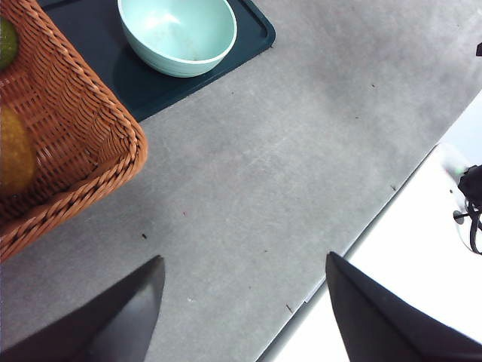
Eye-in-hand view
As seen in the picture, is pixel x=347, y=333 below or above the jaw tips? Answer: Below.
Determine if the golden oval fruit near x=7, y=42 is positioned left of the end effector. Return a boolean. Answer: True
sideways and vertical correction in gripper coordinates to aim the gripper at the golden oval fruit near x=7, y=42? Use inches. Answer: 7.9 inches left, 3.1 inches up.
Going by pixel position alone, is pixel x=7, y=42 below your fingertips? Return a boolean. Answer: False.
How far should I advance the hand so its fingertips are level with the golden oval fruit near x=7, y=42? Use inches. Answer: 7.9 inches.
